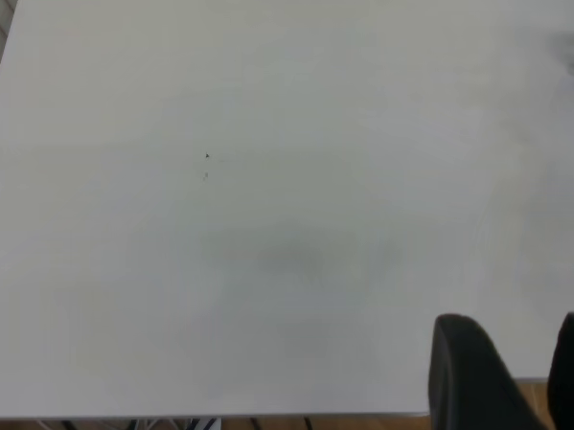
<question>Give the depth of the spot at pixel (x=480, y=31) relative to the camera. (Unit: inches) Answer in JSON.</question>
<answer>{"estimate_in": 24.0}</answer>
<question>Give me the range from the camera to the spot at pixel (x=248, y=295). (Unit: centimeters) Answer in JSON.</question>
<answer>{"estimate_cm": 49.0}</answer>
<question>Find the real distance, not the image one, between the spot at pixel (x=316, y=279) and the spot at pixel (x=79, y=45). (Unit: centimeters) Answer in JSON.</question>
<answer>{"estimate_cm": 35.3}</answer>
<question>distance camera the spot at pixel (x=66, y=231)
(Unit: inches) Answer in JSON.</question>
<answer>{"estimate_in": 20.5}</answer>
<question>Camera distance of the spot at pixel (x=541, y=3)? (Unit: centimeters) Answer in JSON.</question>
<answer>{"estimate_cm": 62.5}</answer>
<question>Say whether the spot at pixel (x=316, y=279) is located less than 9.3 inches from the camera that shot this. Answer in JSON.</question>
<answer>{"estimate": false}</answer>
